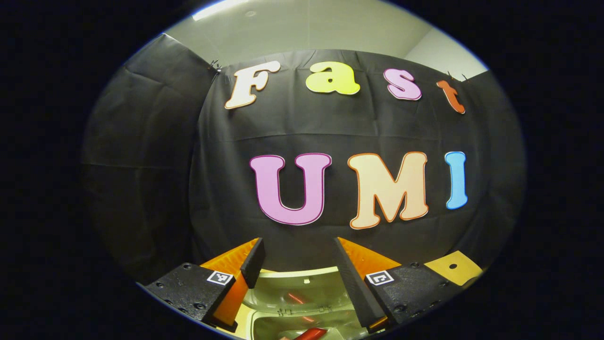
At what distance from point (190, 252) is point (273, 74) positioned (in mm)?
1035

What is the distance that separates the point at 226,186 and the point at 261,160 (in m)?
0.192

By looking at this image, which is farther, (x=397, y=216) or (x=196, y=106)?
(x=196, y=106)

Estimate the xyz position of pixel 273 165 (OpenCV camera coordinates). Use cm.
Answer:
(-8.7, -3.5, 49.4)

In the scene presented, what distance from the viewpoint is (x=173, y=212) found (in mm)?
466

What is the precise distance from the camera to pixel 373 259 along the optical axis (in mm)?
83

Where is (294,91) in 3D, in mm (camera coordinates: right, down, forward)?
(-20, -346, 480)

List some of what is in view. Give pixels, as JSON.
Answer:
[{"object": "counter", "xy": [453, 268]}, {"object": "open garbage bin", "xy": [302, 326]}, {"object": "raised lid", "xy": [302, 288]}]

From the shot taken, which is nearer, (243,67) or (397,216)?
(397,216)

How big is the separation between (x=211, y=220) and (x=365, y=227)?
0.632m

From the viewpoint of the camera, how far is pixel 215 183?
0.554 meters

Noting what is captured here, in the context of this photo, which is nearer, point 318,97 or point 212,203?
point 318,97

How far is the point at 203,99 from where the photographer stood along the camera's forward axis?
56.5cm

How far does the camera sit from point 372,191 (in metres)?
0.446

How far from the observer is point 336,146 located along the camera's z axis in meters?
0.461

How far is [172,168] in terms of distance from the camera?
471mm

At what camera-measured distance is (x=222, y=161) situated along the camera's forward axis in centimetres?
54.0

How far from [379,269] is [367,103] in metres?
0.548
